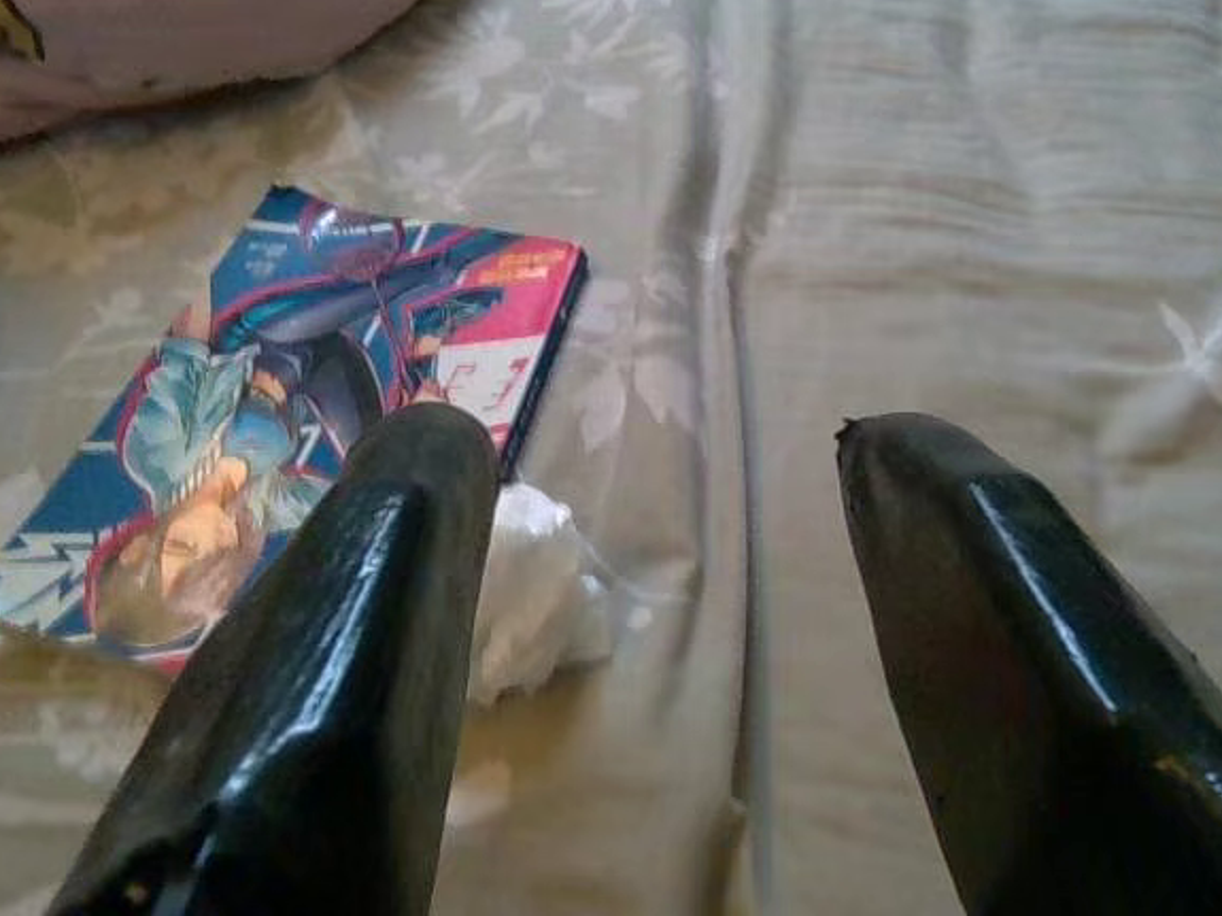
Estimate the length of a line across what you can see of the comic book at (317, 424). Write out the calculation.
Physical size ≈ 20.3 cm
Edges: (140, 657), (467, 228)
Size in pixels = √((467 − 140)² + (657 − 228)²) = 539 px
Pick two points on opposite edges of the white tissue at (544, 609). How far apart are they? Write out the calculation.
Physical size ≈ 5.7 cm
Edges: (537, 688), (555, 502)
Size in pixels = √((555 − 537)² + (688 − 502)²) = 187 px
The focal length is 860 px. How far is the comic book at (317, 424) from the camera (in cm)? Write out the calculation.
Depth = focal length × physical size ÷ size in pixels = 860 × 20.3 ÷ 539 = 32.4 cm
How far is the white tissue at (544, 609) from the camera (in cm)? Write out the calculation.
Depth = focal length × physical size ÷ size in pixels = 860 × 5.7 ÷ 187 = 26.2 cm
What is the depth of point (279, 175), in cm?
40.3
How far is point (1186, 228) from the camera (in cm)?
38.4
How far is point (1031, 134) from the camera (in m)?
0.421
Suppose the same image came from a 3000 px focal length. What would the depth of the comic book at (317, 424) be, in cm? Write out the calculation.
Depth = focal length × physical size ÷ size in pixels = 3000 × 20.3 ÷ 539 = 113.0 cm
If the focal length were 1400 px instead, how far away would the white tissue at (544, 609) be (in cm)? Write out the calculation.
Depth = focal length × physical size ÷ size in pixels = 1400 × 5.7 ÷ 187 = 42.7 cm
